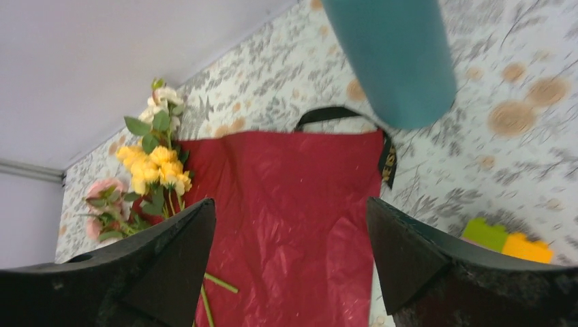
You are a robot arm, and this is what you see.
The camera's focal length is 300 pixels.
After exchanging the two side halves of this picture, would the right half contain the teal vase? no
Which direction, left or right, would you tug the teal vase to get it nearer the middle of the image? left
